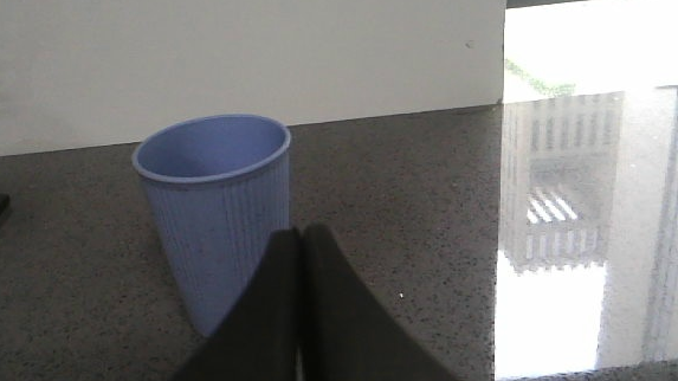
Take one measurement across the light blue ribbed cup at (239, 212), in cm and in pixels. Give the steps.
Actual size ≈ 6.7 cm
Edges: (162, 240), (287, 195)
Apparent size = √((287 − 162)² + (240 − 195)²) = 133 px
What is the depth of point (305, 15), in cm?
55.5
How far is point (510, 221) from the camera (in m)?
0.40
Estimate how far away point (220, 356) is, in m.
0.07
